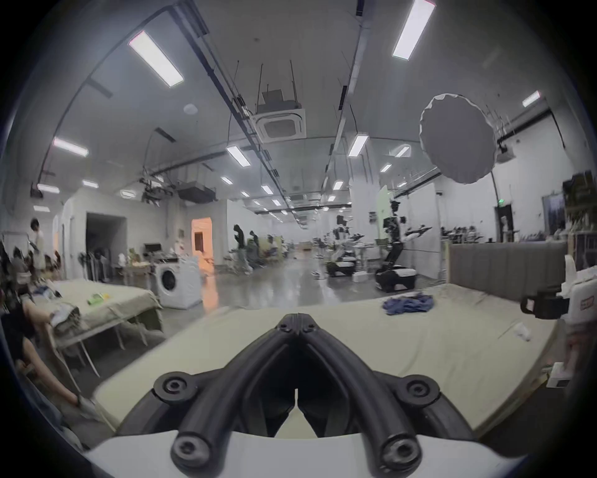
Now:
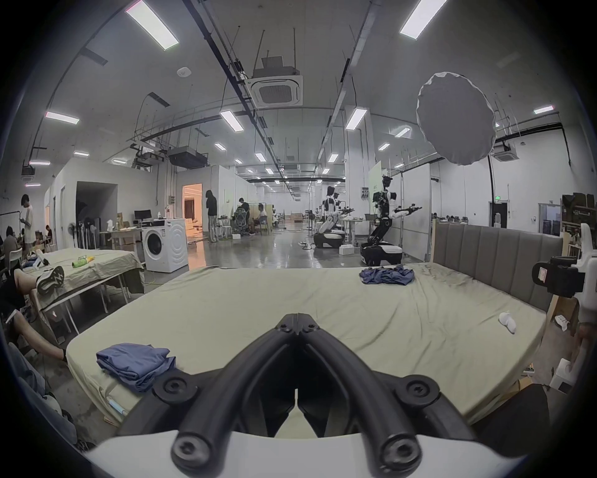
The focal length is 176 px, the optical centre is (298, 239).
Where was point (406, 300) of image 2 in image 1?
[430, 326]
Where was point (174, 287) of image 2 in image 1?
[202, 331]
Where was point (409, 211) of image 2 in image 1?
[420, 232]
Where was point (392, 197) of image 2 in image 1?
[402, 221]
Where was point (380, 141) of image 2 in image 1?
[381, 163]
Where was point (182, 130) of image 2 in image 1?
[189, 166]
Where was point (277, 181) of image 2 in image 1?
[284, 211]
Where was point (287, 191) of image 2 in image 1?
[294, 220]
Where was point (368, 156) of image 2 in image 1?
[372, 181]
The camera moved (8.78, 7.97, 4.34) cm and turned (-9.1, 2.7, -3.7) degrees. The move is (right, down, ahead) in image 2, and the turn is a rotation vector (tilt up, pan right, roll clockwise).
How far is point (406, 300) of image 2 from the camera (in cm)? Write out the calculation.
Match in image 1: (430, 326)
Lens distortion: too large to triangulate
Depth by eye ≈ 68.5 cm
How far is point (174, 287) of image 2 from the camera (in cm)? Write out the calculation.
Match in image 1: (202, 331)
Lens distortion: too large to triangulate
Depth by eye ≈ 82.0 cm
